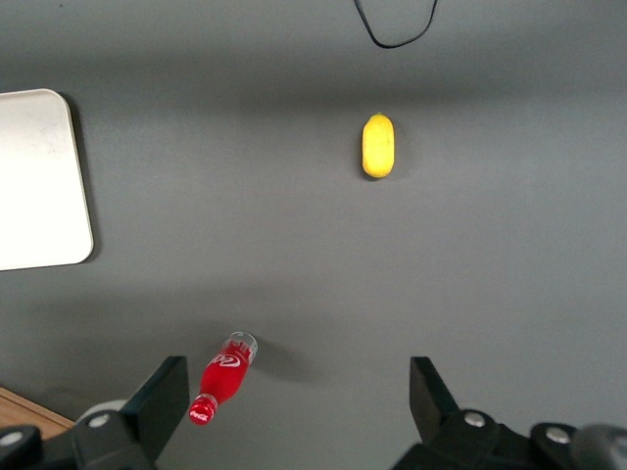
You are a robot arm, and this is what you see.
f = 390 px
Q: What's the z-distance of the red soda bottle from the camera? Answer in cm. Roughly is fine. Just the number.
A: 48
